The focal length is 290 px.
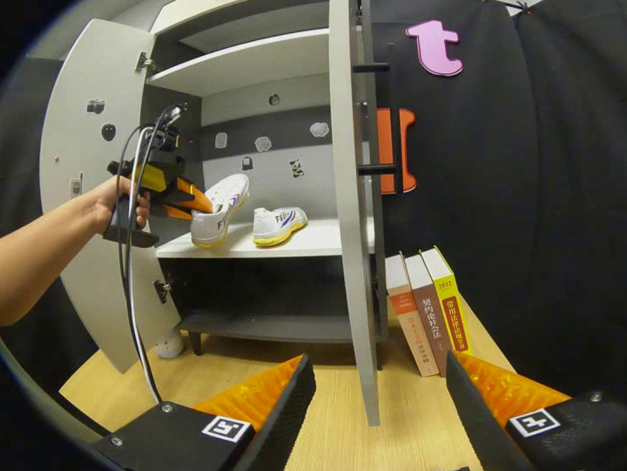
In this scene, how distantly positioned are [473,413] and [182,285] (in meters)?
0.742

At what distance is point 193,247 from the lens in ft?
1.909

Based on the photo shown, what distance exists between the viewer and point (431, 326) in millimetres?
438

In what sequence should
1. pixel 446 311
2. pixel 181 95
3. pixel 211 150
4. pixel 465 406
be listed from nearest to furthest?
1. pixel 465 406
2. pixel 446 311
3. pixel 181 95
4. pixel 211 150

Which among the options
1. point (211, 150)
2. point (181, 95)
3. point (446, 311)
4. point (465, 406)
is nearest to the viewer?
point (465, 406)

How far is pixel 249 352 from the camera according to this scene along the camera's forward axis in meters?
0.673

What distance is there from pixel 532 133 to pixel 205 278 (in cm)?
110.1

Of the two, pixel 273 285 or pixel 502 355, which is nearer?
pixel 502 355

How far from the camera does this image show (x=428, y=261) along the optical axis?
1.630 ft

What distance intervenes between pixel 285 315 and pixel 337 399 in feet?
0.848

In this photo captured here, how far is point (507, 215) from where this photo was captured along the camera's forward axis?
672 millimetres

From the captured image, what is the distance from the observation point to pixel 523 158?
0.612m

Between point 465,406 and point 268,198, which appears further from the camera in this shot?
point 268,198

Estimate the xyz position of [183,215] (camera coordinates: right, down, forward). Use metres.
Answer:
(-0.253, -0.042, 0.493)

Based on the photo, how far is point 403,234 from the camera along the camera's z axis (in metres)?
0.749

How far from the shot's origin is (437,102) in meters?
0.626

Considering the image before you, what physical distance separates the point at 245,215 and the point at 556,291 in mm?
982

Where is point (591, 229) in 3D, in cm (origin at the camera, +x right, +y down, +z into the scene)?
(72.3, -1.3, 45.8)

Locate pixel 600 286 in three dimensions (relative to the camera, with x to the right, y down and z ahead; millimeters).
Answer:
(751, 169, 431)

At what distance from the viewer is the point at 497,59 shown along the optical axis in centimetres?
53.6

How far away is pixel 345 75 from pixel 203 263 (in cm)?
74.7

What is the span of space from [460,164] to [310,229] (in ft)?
1.491

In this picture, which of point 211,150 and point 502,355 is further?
point 211,150
